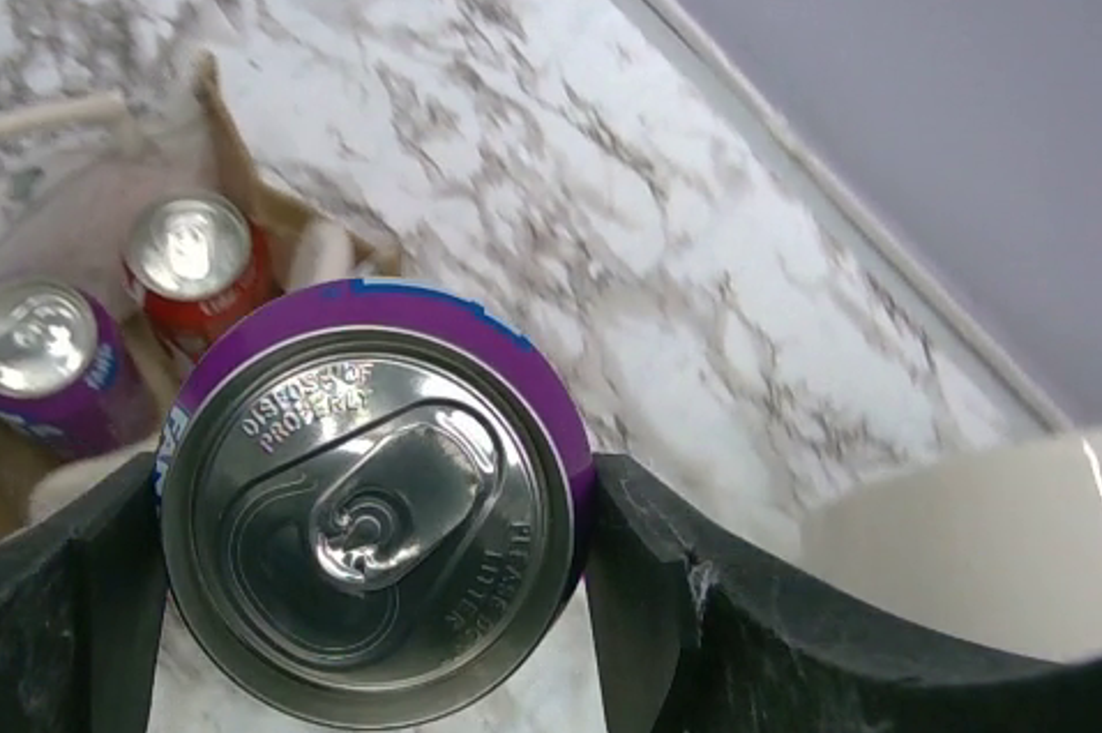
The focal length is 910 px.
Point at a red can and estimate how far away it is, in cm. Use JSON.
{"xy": [197, 261], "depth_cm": 39.9}
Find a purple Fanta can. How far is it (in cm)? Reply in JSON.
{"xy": [376, 462], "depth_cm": 11.6}
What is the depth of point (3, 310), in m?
0.385
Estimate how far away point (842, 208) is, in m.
0.583
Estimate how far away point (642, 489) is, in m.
0.122
